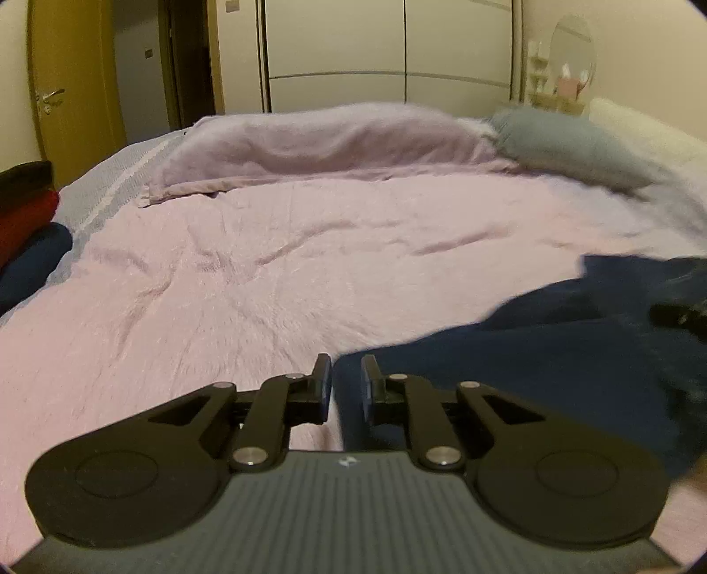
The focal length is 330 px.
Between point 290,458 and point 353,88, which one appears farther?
point 353,88

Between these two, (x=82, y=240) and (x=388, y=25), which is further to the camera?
(x=388, y=25)

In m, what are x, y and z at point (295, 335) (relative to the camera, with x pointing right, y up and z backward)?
(-0.039, -0.033, -0.218)

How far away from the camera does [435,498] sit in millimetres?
49

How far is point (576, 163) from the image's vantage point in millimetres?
562

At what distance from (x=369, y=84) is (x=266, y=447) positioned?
193.4 cm

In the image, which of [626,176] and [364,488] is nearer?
[364,488]

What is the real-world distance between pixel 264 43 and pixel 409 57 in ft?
2.669

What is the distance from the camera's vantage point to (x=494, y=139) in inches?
24.01

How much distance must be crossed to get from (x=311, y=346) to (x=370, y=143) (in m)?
0.467

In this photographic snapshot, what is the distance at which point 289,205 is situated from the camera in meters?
0.418

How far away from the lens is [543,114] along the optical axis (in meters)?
0.630

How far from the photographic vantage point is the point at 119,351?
196 millimetres

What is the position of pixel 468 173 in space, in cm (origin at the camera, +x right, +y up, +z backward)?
(21.2, 20.9, -56.0)

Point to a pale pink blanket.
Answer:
(273,264)

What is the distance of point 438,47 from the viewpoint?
4.899ft

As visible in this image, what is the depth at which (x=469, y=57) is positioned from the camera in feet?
5.028

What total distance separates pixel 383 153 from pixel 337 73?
134.1 centimetres
